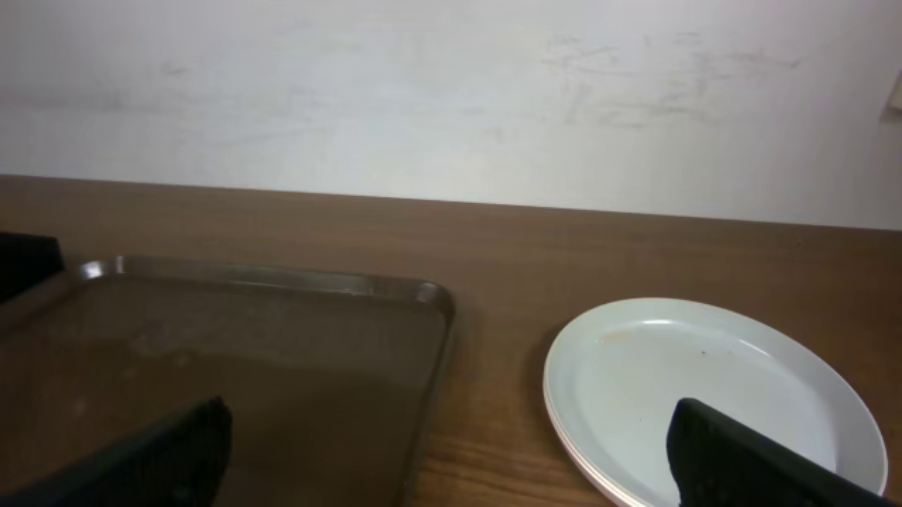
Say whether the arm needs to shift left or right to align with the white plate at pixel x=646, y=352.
Right.
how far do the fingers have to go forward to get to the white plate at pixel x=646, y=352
0.211 metres.
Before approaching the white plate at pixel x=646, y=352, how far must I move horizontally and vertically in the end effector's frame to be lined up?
Right 0.149 metres / down 0.141 metres.
